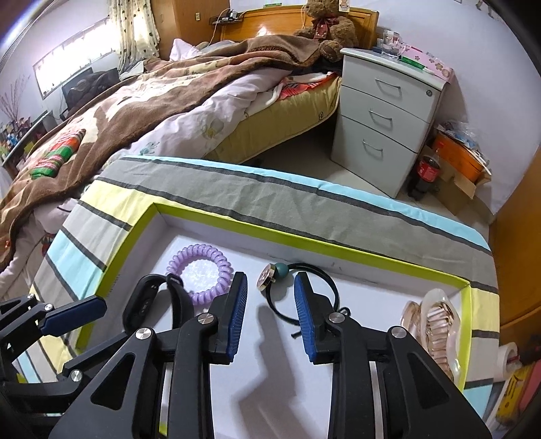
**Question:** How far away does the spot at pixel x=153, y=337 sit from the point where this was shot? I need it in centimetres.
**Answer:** Roughly 6.3 cm

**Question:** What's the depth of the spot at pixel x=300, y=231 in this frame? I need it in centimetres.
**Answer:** Roughly 17.8 cm

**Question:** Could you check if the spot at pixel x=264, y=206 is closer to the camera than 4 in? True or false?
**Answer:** False

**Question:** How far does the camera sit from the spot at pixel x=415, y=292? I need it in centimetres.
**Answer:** Roughly 13.3 cm

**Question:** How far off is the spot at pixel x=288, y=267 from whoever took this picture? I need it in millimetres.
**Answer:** Roughly 148 mm

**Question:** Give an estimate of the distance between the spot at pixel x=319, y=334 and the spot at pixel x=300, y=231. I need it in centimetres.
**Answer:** Roughly 11.3 cm

